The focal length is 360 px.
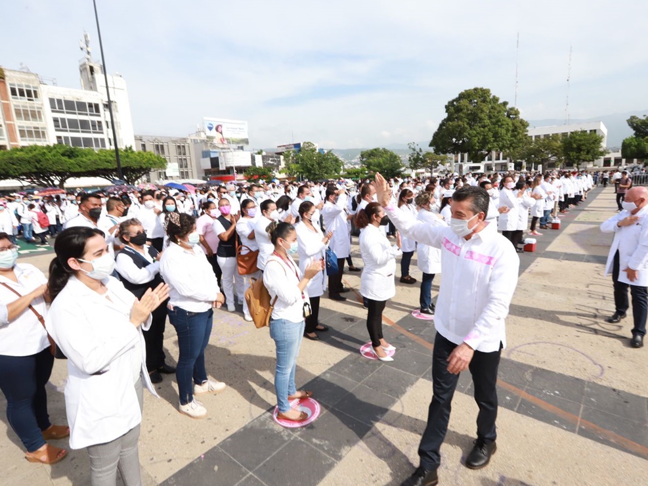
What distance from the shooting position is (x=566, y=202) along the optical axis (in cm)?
1600

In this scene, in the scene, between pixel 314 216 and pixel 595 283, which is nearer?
pixel 314 216

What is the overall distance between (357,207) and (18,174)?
128 feet

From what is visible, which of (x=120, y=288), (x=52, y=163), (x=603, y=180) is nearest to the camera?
(x=120, y=288)

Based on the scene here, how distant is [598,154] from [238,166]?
198ft

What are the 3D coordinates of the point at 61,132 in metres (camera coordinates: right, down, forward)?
(-35.02, -14.79, 49.98)

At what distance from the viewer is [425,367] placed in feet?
12.7

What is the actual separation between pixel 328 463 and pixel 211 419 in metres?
1.18

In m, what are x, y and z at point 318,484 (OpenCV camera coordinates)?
(-0.04, 1.69, 2.53)

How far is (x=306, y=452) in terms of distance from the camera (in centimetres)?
281

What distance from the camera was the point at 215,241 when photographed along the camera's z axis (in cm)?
583

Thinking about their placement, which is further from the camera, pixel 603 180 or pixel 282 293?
pixel 603 180

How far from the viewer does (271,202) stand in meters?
5.06

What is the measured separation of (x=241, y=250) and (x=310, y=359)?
6.89 feet

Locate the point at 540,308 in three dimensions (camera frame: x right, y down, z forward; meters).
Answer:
(3.27, 0.99, 5.27)

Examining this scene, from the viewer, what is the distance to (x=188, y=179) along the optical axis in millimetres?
75140

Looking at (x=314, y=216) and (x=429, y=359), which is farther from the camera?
(x=314, y=216)

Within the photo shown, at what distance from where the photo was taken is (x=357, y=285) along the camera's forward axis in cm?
689

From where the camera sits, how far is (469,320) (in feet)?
7.62

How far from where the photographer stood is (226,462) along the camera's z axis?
9.08 feet

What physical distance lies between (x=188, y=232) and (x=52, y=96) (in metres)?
60.4

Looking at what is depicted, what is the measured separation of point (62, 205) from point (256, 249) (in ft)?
51.2

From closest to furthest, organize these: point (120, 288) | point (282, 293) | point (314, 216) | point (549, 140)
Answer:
point (120, 288), point (282, 293), point (314, 216), point (549, 140)
